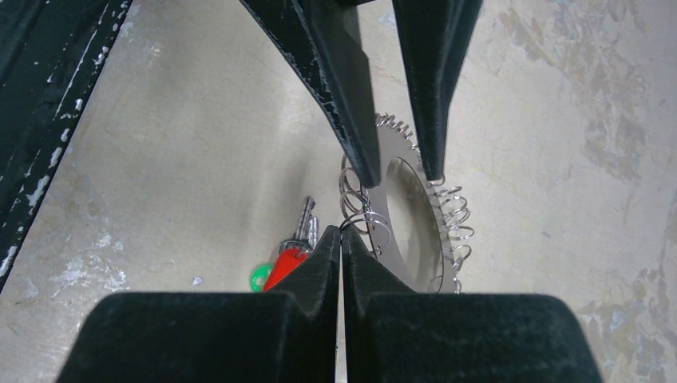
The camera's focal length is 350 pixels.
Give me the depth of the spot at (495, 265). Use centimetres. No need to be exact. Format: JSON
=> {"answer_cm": 29}
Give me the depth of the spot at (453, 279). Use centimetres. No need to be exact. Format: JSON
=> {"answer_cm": 26}
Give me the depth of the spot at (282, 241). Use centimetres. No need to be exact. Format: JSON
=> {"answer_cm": 24}
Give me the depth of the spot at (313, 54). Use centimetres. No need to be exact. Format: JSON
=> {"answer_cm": 11}
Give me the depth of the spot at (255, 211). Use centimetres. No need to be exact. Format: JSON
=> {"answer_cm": 24}
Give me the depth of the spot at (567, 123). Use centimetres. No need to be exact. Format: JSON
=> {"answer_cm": 34}
